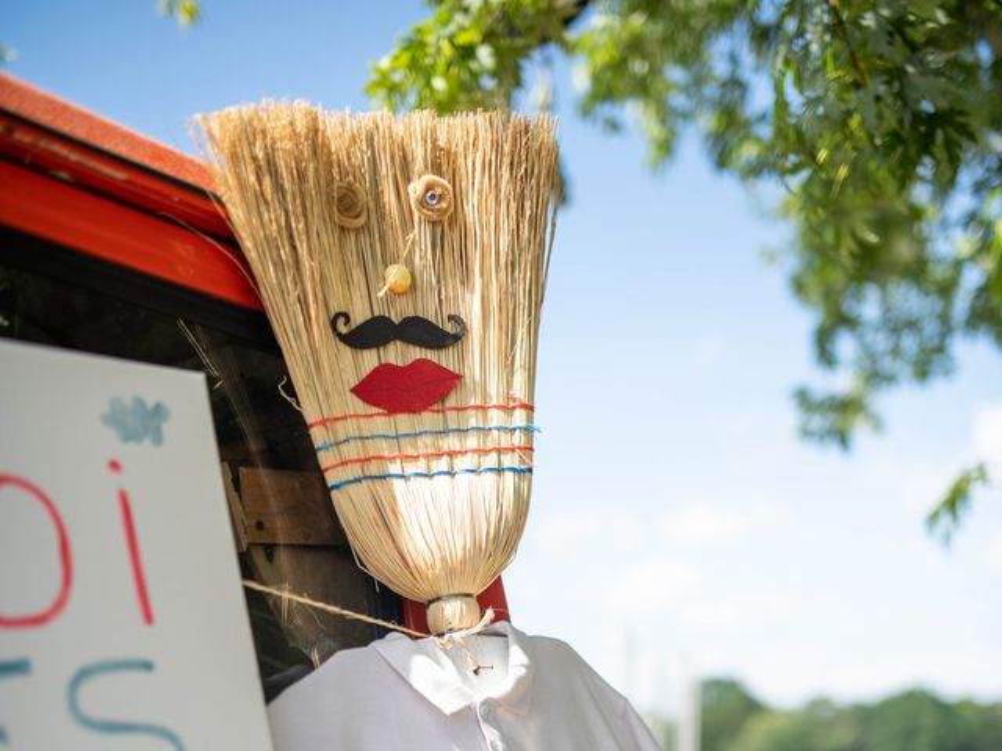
[request] So how far away from us is the shirt collar located at (446, 676) in this picture?
A) 10 ft
B) 7 ft
C) 5 ft
[reply] C)
[request] Are the camera and the red lips cutout located at (406, 385) separated by more than 10 ft?
A) Yes
B) No
[reply] B)
[request] Report the depth value at the decorated broom located at (406, 319).
A) 3 ft
B) 5 ft
C) 2 ft
D) 1 ft
[reply] B)
[request] Quick sanity check: the black mustache cutout located at (398, 332) more than 10 ft out from the camera?
A) No
B) Yes
[reply] A)
